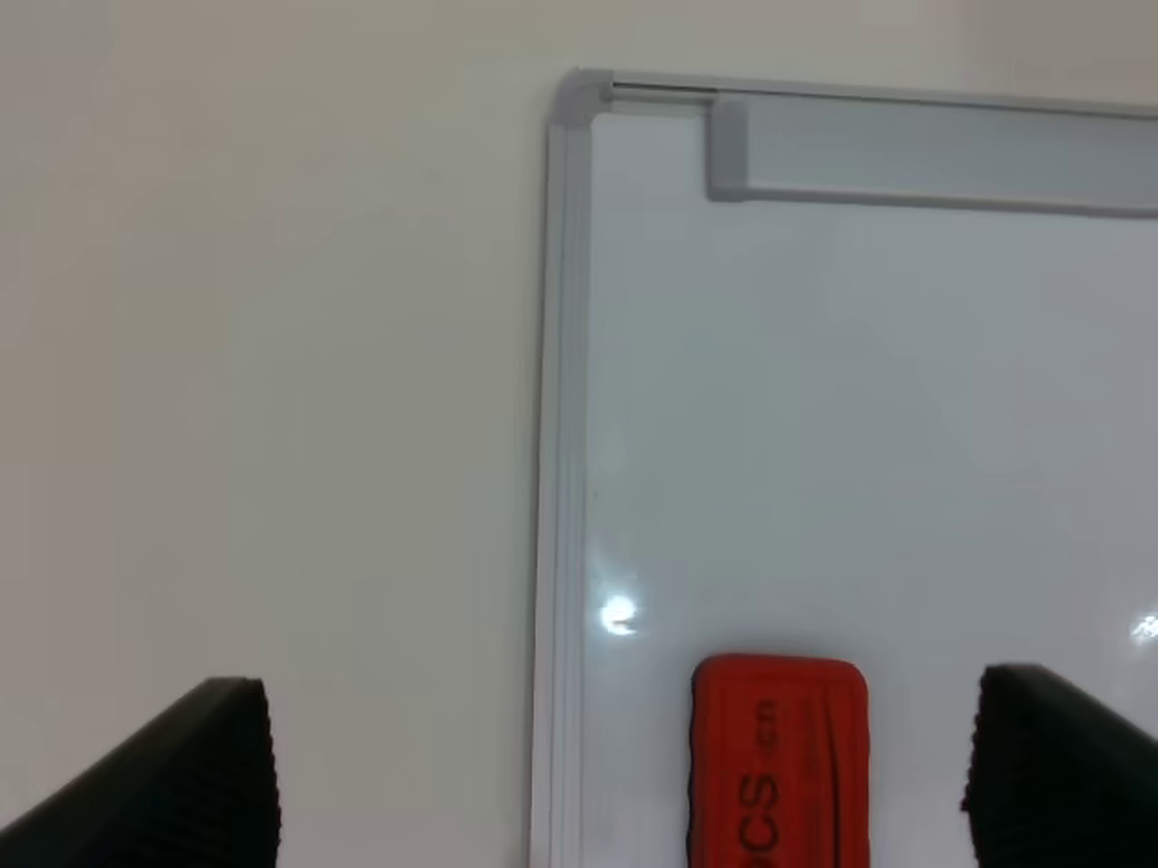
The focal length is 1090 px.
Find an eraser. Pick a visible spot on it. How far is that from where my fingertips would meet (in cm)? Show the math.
Where the fingertips would meet: at (619, 708), depth: about 12.4 cm
Eraser: at (777, 758), depth: about 35.7 cm
Forward = object depth - fingertip depth = 35.7 - 12.4 = 23.3 cm
Right of the fingertips: about 5.7 cm
Down from the fingertips: about 7.3 cm
Straight-line distance = sqrt(forward^2 + right^2 + down^2) = sqrt(23.3^2 + 5.7^2 + 7.3^2) = 25.1 cm
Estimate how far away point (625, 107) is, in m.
0.437
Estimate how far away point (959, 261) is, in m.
0.438
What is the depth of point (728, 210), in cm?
43.3
